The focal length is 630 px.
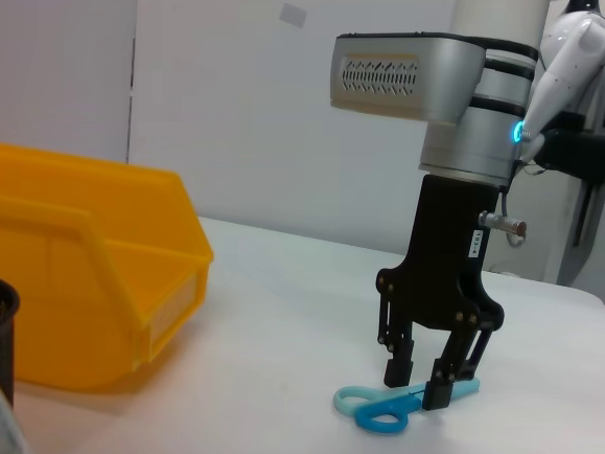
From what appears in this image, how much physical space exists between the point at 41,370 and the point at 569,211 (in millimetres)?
1852

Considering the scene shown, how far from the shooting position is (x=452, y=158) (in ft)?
1.216

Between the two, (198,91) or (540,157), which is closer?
(198,91)

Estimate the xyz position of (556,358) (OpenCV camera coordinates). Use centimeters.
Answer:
(21.4, 11.1, 54.5)

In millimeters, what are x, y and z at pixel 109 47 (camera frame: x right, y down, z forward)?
(-238, -221, 788)

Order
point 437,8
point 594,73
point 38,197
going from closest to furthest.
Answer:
point 38,197, point 437,8, point 594,73

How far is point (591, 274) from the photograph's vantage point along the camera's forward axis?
75.74 inches

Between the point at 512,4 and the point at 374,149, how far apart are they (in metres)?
0.430

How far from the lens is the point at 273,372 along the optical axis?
45.4cm

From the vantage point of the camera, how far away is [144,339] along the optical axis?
38.2 centimetres

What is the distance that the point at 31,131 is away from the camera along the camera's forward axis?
83.3 cm

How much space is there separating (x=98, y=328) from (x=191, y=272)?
0.309 ft

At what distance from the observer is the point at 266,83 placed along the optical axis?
78.1 cm

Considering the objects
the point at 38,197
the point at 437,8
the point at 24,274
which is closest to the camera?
the point at 24,274

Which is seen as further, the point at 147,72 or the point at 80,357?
the point at 147,72

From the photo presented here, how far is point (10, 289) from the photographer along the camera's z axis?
0.282 metres

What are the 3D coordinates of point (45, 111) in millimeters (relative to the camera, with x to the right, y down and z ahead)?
(-330, -149, 822)

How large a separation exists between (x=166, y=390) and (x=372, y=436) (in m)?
0.134

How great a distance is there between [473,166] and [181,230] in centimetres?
22.9

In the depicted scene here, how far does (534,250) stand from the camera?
2409mm

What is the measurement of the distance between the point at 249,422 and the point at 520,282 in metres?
0.443

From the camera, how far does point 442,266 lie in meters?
0.388

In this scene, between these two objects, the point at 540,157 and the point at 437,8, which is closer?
the point at 437,8
